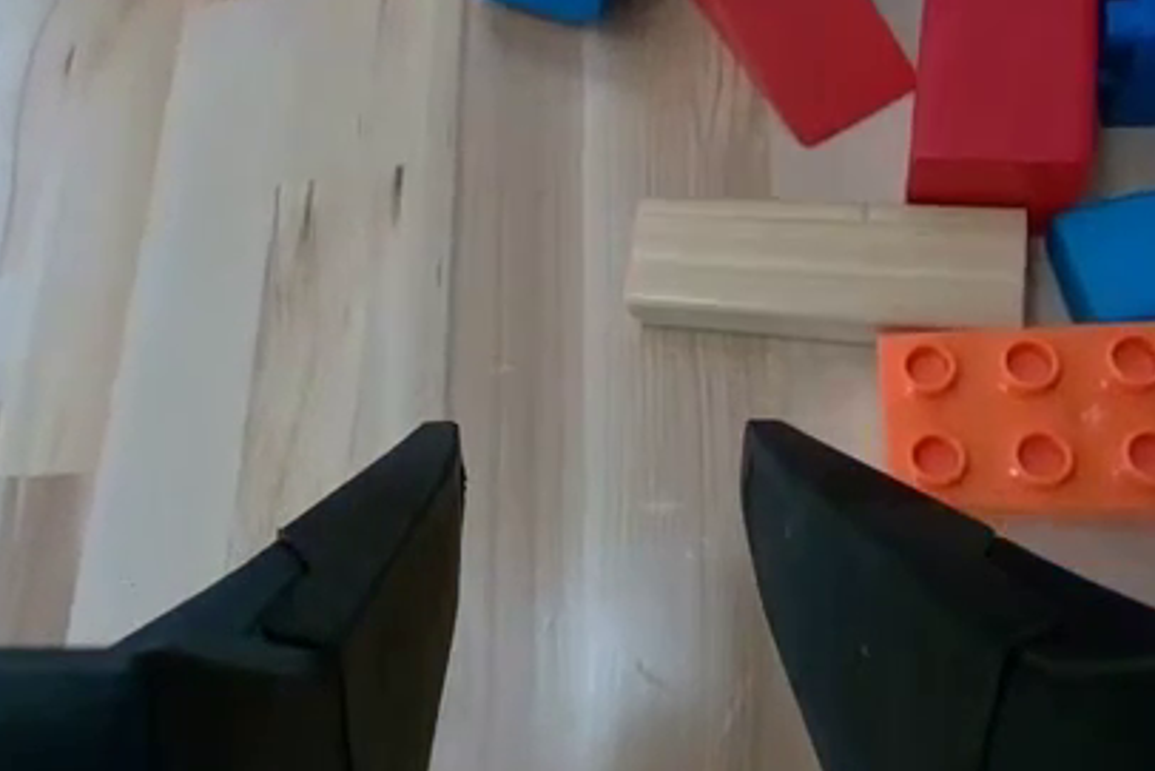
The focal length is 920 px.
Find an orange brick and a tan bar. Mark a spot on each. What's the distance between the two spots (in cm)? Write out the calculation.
Orange brick: pixel (1102, 413), depth ≈ 15.1 cm
Tan bar: pixel (820, 268), depth ≈ 18.1 cm
Gap across the image ≈ 4.5 cm
Depth gap = 18.1 - 15.1 = 3.0 cm
Distance = sqrt(gap across the image^2 + depth gap^2) = sqrt(4.5^2 + 3.0^2) = 5.4 cm
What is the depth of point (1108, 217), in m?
0.17
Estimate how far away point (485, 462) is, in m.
0.21
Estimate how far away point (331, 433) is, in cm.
22.1
